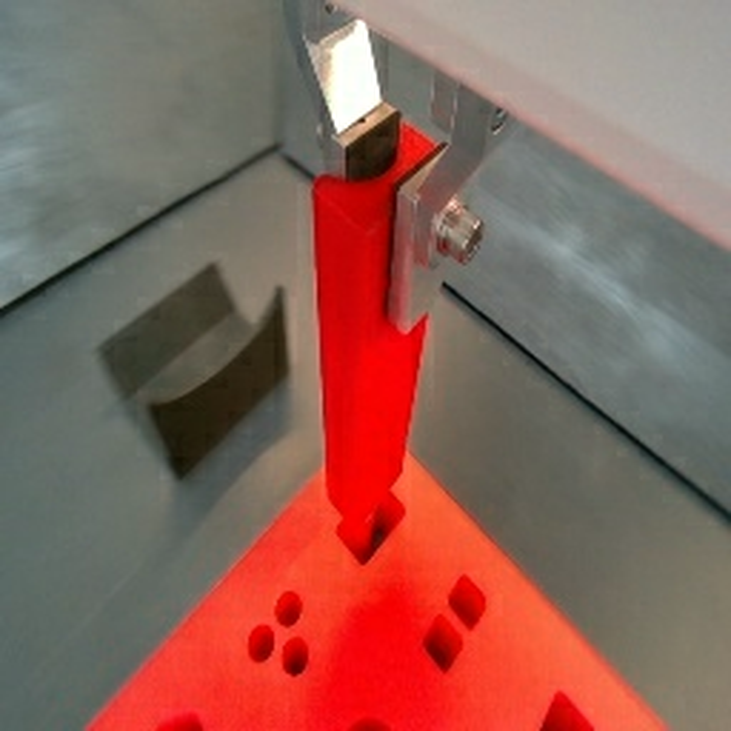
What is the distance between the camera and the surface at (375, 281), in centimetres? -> 13.4 centimetres
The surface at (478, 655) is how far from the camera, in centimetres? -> 24.8 centimetres
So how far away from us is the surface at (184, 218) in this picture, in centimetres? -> 50.1 centimetres
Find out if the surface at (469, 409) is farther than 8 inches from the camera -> yes
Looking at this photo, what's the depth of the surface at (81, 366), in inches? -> 15.5 inches
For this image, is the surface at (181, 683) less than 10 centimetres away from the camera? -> no
